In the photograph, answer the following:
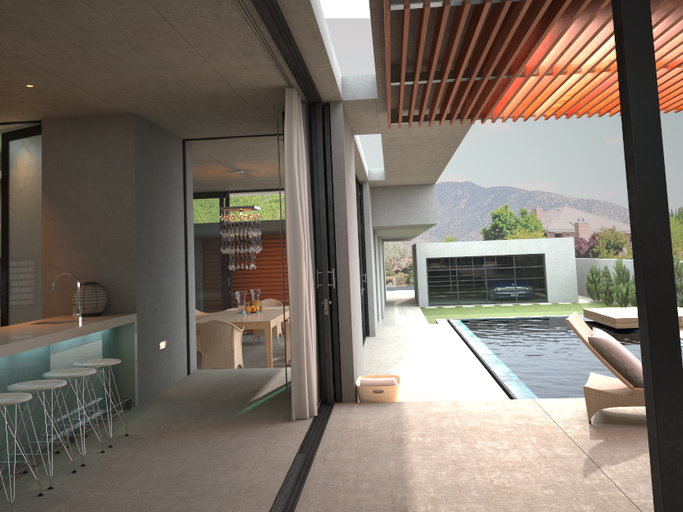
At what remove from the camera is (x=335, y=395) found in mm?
7385

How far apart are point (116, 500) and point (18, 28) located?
3018mm

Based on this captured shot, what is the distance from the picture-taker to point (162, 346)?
8.12 meters

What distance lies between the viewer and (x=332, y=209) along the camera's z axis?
723 centimetres

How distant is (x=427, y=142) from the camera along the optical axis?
33.8 ft

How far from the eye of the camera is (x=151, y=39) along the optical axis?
491 cm

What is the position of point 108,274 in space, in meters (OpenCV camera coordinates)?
(-2.37, 0.18, 7.37)

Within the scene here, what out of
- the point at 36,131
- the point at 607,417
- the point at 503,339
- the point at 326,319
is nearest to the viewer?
the point at 607,417

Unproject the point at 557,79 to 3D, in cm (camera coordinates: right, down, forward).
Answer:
(184, -151, 614)

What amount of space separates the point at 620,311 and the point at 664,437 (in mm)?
14059

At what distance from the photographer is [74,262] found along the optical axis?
7.40 metres

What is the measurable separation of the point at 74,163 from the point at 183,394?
8.78 feet

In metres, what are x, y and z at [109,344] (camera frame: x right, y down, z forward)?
(-2.24, 0.85, 7.07)

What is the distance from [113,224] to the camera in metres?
7.37

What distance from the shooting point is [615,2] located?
10.4 feet

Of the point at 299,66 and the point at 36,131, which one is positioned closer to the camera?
the point at 299,66

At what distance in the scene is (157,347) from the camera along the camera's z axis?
26.2 feet

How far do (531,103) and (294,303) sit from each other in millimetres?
2902

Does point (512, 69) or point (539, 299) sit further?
point (539, 299)

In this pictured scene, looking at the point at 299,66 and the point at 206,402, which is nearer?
the point at 299,66

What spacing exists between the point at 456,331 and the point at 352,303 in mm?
9106

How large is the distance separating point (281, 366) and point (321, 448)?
6075 mm

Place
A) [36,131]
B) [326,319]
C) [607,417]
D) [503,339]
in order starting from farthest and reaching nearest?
[503,339] → [36,131] → [326,319] → [607,417]
